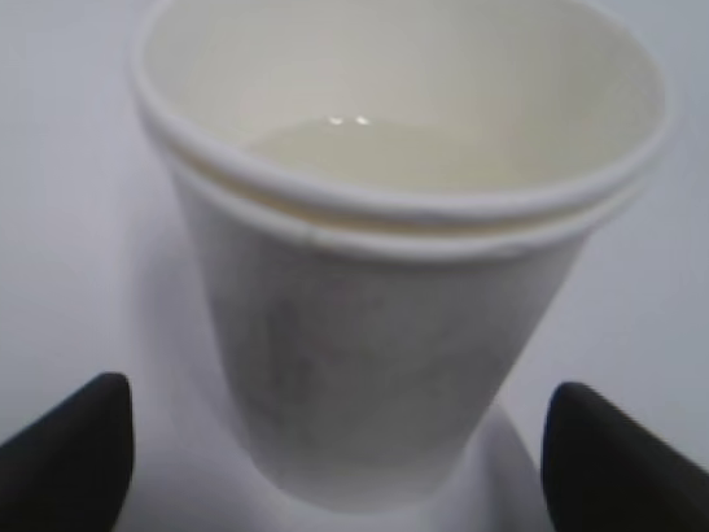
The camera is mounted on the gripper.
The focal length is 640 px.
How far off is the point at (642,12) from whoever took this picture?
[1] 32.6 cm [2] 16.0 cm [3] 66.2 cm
[1] 32.6 cm
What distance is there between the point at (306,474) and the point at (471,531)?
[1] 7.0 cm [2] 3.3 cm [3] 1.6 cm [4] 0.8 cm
[2] 3.3 cm
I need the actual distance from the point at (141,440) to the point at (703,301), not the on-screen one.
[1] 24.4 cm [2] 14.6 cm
[2] 14.6 cm
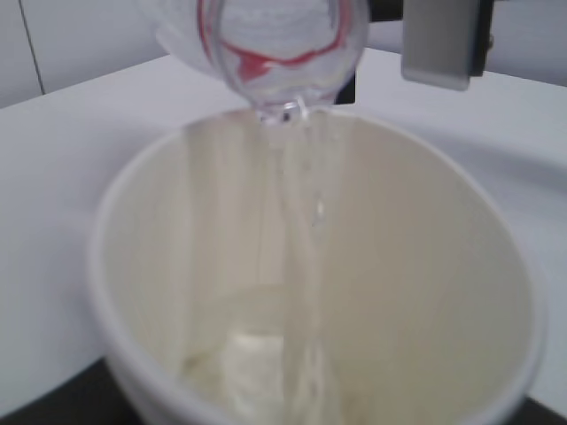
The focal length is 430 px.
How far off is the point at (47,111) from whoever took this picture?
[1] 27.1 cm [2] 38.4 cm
[2] 38.4 cm
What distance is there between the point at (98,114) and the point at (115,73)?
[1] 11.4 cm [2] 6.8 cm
[1] 11.4 cm
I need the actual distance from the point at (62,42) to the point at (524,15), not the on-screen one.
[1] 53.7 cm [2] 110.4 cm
[1] 53.7 cm
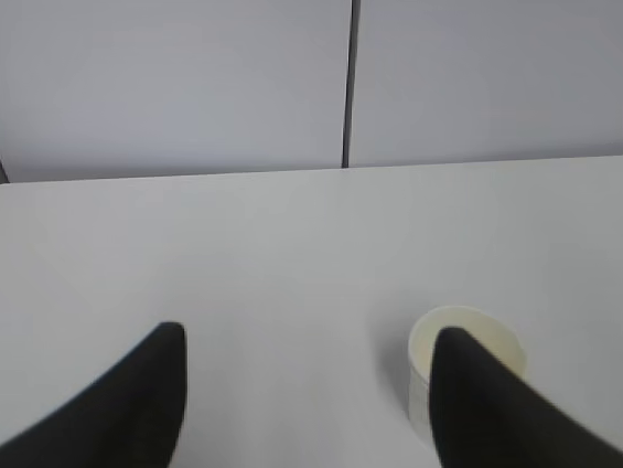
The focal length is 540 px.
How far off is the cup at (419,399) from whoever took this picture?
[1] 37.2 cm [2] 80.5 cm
[1] 37.2 cm
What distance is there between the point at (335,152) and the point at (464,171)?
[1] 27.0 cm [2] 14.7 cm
[2] 14.7 cm
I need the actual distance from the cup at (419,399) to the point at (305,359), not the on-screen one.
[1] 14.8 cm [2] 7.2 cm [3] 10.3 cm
[3] 10.3 cm
